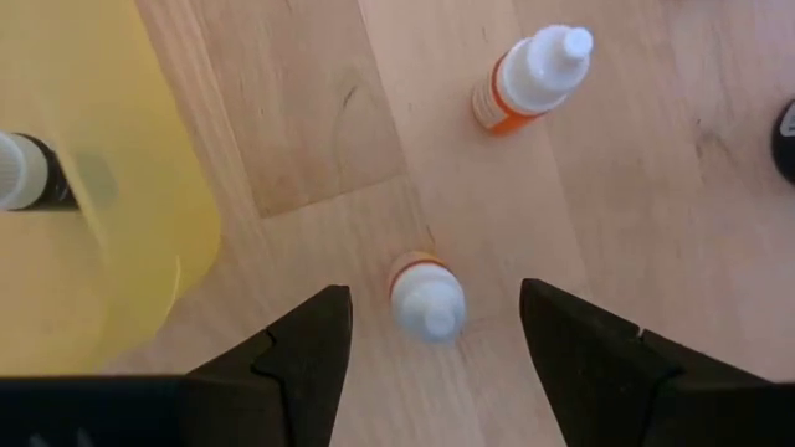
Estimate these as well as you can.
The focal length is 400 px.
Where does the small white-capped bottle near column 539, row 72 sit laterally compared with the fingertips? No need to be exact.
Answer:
2 centimeters to the right, approximately.
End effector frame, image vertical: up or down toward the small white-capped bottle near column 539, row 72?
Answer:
Head up to aim at the small white-capped bottle near column 539, row 72.
